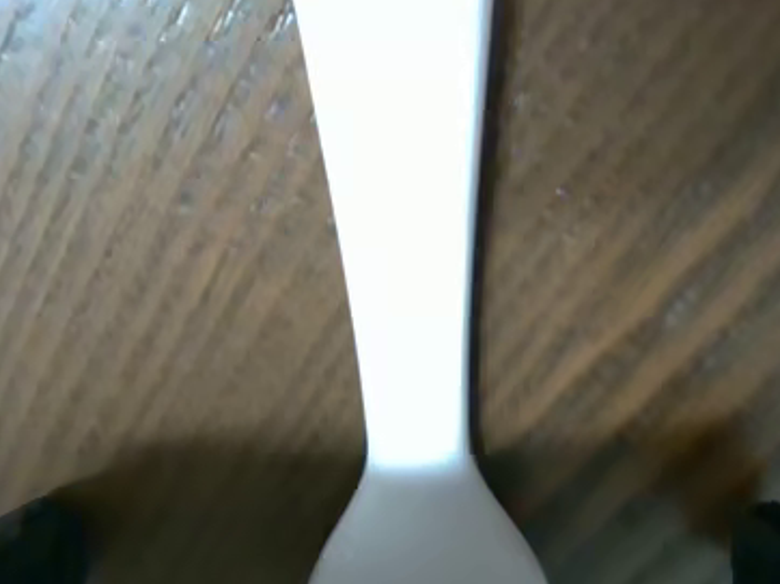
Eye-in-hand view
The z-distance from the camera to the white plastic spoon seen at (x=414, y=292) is 0.081 m.
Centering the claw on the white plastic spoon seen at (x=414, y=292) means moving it 0.003 m to the right and 0.037 m up.
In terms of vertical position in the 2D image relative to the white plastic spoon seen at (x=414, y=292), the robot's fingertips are further down.
